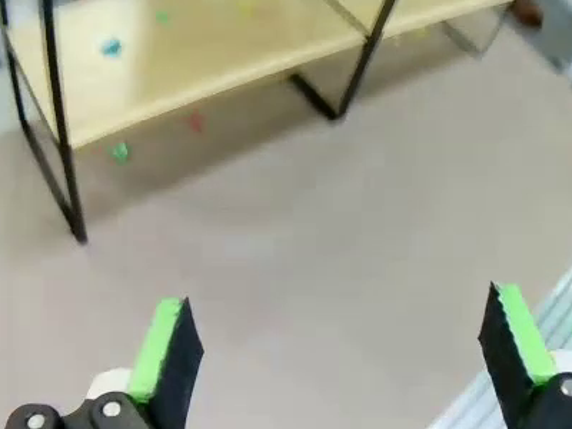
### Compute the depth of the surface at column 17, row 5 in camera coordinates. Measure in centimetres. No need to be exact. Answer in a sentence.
From where the picture was taken, the surface at column 17, row 5 is about 150 cm away.

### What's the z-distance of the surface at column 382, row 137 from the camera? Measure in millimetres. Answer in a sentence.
Measured from the camera, the surface at column 382, row 137 is 766 mm away.

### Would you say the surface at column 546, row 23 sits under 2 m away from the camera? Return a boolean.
false

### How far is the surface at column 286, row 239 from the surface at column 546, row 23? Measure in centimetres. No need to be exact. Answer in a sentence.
A string stretched from the surface at column 286, row 239 to the surface at column 546, row 23 would measure 319 cm.

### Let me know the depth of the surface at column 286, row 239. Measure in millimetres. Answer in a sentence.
The surface at column 286, row 239 is at a depth of 636 mm.

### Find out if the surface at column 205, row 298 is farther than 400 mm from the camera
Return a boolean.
true

